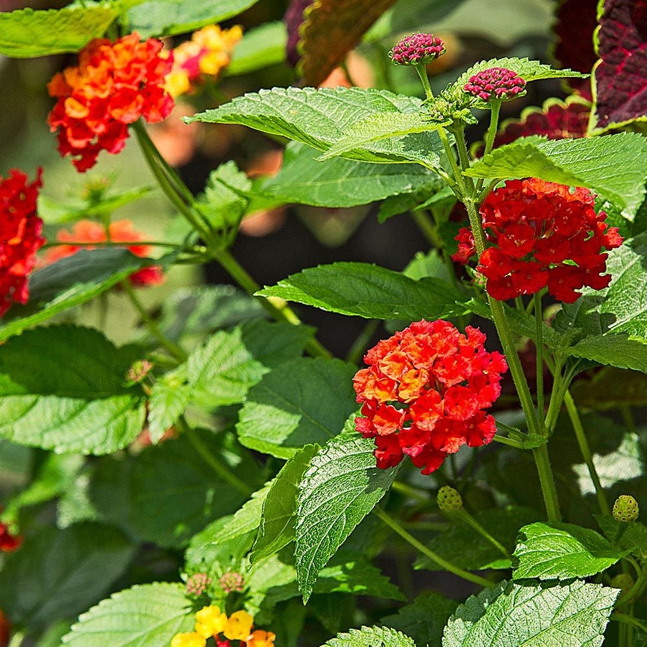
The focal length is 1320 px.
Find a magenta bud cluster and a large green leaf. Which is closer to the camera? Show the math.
Magenta bud cluster: at (495, 84), depth ≈ 29.3 cm
Large green leaf: at (328, 120), depth ≈ 32.3 cm
Compare the depths: 29.3 < 32.3
Answer: magenta bud cluster
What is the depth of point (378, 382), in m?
0.302
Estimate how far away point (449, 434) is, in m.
0.298
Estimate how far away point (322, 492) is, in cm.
30.5
